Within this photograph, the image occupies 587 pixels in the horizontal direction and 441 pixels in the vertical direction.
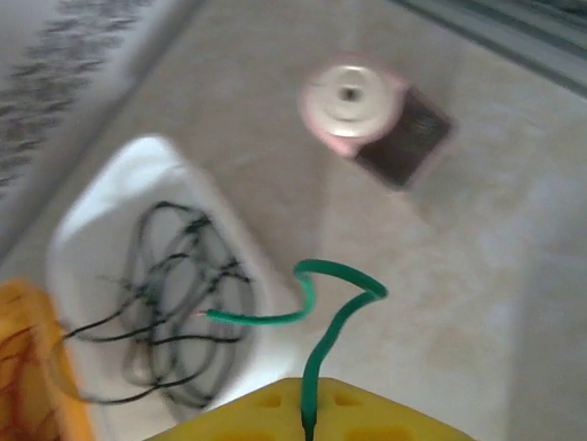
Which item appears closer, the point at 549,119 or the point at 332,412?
the point at 332,412

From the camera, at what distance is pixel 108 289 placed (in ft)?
1.378

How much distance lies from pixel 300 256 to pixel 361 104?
12.9 centimetres

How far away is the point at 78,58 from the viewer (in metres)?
0.511

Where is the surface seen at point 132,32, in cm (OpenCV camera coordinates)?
(-18.6, -21.6, 52.4)

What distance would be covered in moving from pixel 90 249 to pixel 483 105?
355 mm

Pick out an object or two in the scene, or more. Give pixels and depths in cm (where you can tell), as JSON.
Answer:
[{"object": "white bin", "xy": [82, 227], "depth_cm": 41.5}, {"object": "single green cable", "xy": [353, 308]}]

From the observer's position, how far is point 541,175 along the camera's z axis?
0.880 ft

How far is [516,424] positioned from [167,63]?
485mm

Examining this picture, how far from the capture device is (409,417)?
0.234ft

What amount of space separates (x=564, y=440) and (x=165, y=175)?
0.363 metres

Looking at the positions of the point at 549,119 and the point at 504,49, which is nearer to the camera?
the point at 549,119

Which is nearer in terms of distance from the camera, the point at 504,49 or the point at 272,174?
the point at 504,49

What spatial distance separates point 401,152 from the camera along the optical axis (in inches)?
10.28

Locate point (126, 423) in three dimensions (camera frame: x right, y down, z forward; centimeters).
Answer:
(-12.0, 14.5, 31.8)

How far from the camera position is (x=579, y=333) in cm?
23.2

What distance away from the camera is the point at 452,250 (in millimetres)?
282

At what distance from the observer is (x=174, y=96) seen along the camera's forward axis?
494mm
